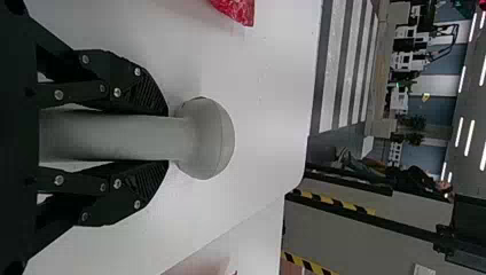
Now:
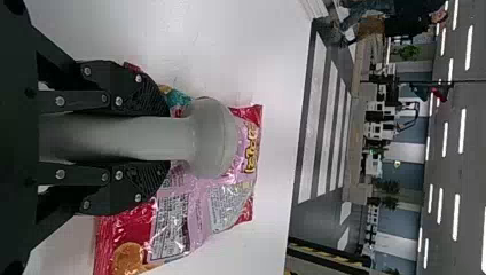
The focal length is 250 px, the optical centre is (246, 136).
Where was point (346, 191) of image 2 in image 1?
[369, 126]
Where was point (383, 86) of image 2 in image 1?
[417, 7]
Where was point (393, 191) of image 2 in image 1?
[419, 128]
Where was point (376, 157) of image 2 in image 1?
[403, 90]
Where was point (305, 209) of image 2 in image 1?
[325, 140]
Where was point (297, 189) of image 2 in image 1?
[317, 119]
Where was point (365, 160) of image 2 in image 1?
[390, 94]
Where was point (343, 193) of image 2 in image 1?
[365, 127]
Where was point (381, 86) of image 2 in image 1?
[414, 7]
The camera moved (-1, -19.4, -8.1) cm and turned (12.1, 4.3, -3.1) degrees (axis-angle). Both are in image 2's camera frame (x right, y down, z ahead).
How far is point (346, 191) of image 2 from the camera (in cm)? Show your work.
Match in image 1: (369, 126)
Lens distortion: small
Without the rotation = (369, 126) rotated by (-12.1, -4.3, 3.1) degrees = (347, 185)
Shift in y = 185 - 191 = -6 px, too small to triangulate
Estimated depth ≈ 620.0 cm
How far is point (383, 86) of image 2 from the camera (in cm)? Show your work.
Match in image 1: (417, 7)
Lens distortion: small
Without the rotation = (417, 7) rotated by (-12.1, -4.3, 3.1) degrees = (384, 80)
Shift in y = 80 - 86 = -6 px, too small to triangulate
Estimated depth ≈ 828.8 cm
